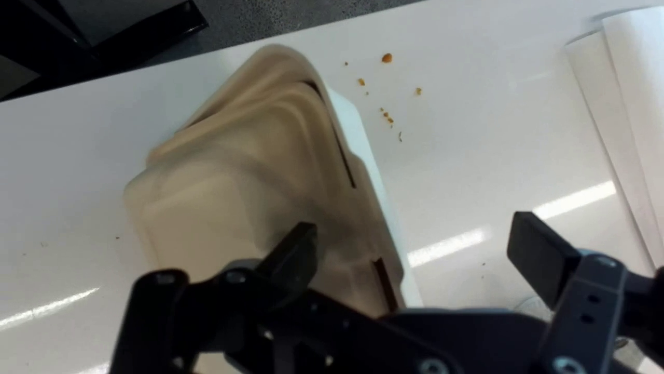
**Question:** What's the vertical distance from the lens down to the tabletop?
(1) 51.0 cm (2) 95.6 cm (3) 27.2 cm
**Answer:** (3) 27.2 cm

